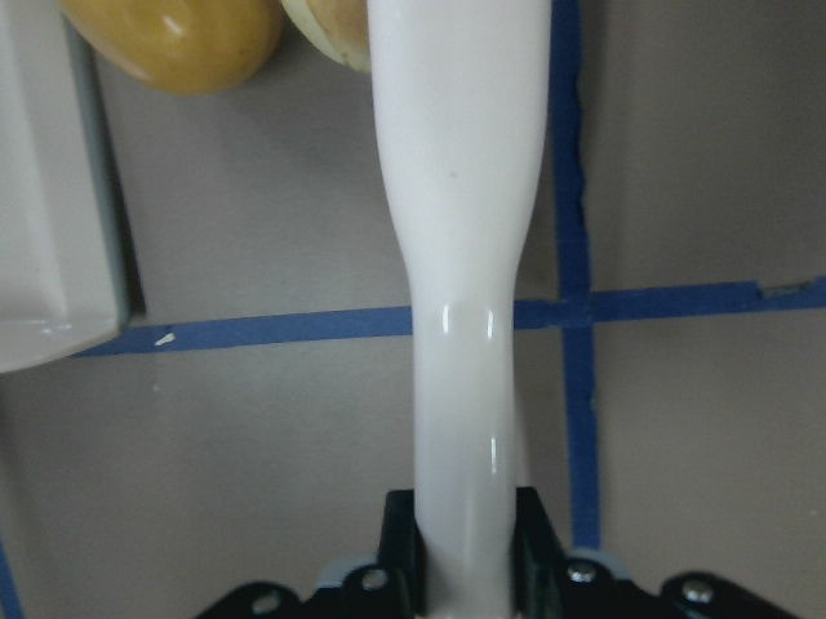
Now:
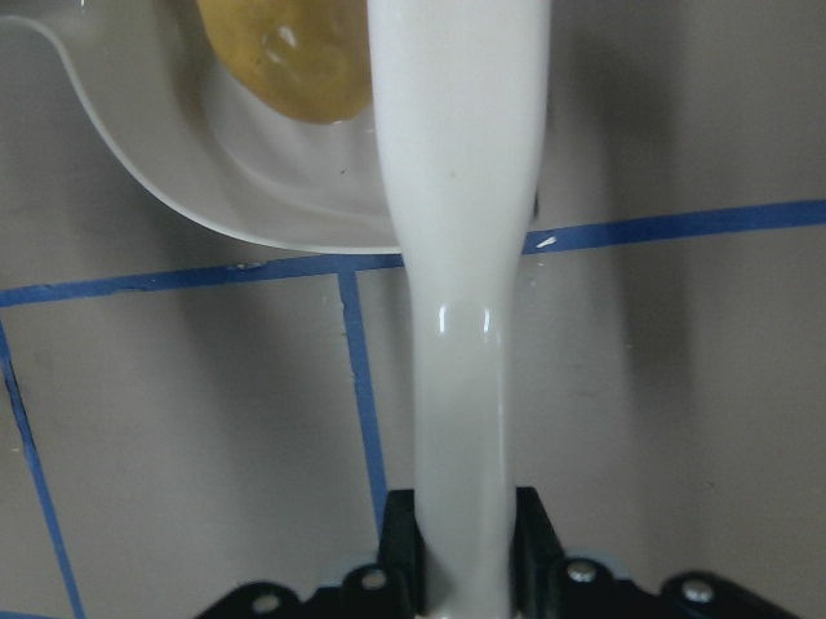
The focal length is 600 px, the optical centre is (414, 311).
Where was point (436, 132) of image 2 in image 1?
moved
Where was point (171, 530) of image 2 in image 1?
out of view
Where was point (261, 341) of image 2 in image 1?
out of view
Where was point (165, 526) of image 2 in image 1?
out of view
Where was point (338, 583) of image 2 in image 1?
on the gripper
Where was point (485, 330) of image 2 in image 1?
moved
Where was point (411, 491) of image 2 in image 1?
on the gripper
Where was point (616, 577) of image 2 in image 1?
on the gripper
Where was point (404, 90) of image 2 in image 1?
moved
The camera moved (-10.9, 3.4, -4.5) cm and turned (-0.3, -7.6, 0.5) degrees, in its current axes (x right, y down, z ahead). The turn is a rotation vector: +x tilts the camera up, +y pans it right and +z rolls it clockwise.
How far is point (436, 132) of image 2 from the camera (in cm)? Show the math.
In image 1: it moved, so can't triangulate
Estimated depth: about 12.6 cm
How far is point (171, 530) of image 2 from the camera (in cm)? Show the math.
In image 1: out of view, so can't triangulate
Estimated depth: about 36.7 cm
